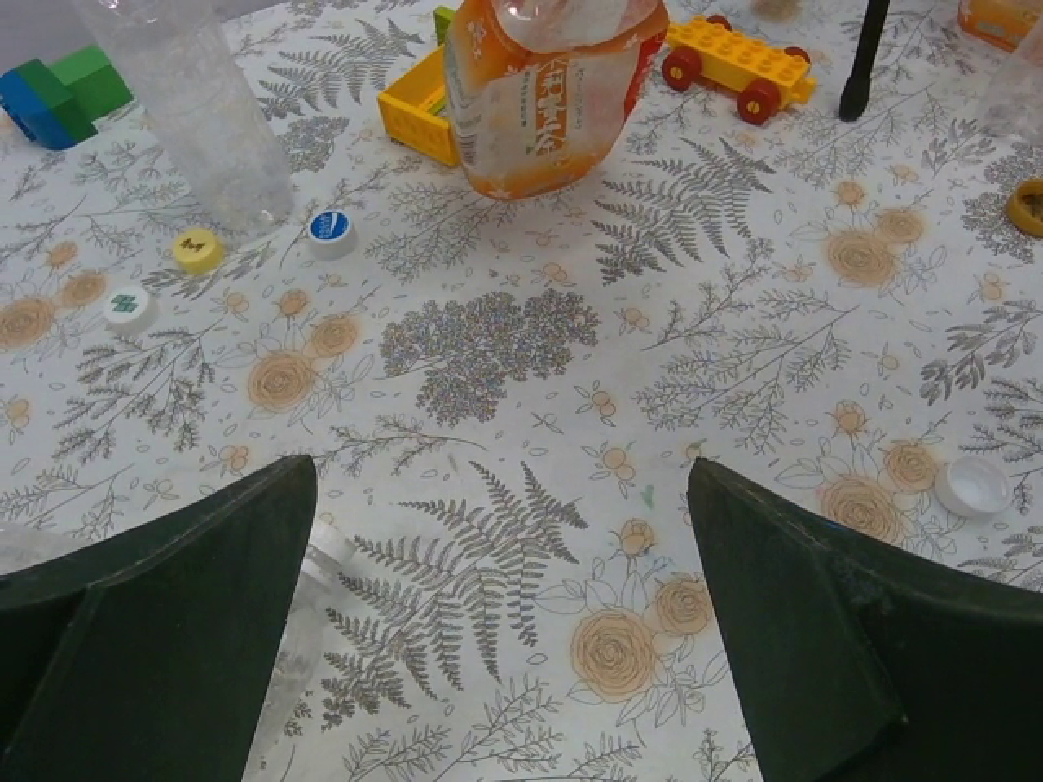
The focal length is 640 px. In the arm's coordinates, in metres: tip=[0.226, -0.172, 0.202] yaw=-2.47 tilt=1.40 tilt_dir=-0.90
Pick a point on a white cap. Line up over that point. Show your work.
White cap: pixel (132, 308)
Going straight down, the gripper lands at: (510, 624)
Error right in the picture: about -0.234 m
Error up in the picture: about 0.182 m
Picture right, in the arm's axes = (cos(yaw), sin(yaw)) = (cos(-2.47), sin(-2.47)) = (-0.783, -0.622)
Picture up, in the arm's axes = (-sin(yaw), cos(yaw)) = (0.622, -0.783)
Move = error right * picture right + error up * picture up = -0.234 * (-0.783, -0.622) + 0.182 * (0.622, -0.783) = (0.296, 0.003) m
Goal = tip + move = (0.226, -0.172) + (0.296, 0.003) = (0.522, -0.169) m
Length of the move = sqrt(0.296^2 + 0.003^2) = 0.296 m
Lined up to begin with (within 0.02 m)? 0.296 >= 0.02, so no
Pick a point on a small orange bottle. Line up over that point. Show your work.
Small orange bottle: pixel (545, 74)
Going straight down, the gripper lands at: (510, 624)
Error right in the picture: about 0.017 m
Error up in the picture: about 0.255 m
Picture right, in the arm's axes = (cos(yaw), sin(yaw)) = (cos(-2.47), sin(-2.47)) = (-0.783, -0.622)
Picture up, in the arm's axes = (-sin(yaw), cos(yaw)) = (0.622, -0.783)
Move = error right * picture right + error up * picture up = 0.017 * (-0.783, -0.622) + 0.255 * (0.622, -0.783) = (0.145, -0.210) m
Goal = tip + move = (0.226, -0.172) + (0.145, -0.210) = (0.371, -0.382) m
Length of the move = sqrt(0.145^2 + (-0.210)^2) = 0.255 m
Lined up to begin with (within 0.02 m)? 0.255 >= 0.02, so no
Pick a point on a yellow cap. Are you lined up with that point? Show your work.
Yellow cap: pixel (198, 248)
Going straight down, the gripper lands at: (510, 624)
Error right in the picture: about -0.206 m
Error up in the picture: about 0.230 m
Picture right, in the arm's axes = (cos(yaw), sin(yaw)) = (cos(-2.47), sin(-2.47)) = (-0.783, -0.622)
Picture up, in the arm's axes = (-sin(yaw), cos(yaw)) = (0.622, -0.783)
Move = error right * picture right + error up * picture up = -0.206 * (-0.783, -0.622) + 0.230 * (0.622, -0.783) = (0.304, -0.052) m
Goal = tip + move = (0.226, -0.172) + (0.304, -0.052) = (0.530, -0.224) m
Length of the move = sqrt(0.304^2 + (-0.052)^2) = 0.308 m
Lined up (within 0.02 m)? 0.308 >= 0.02, so no
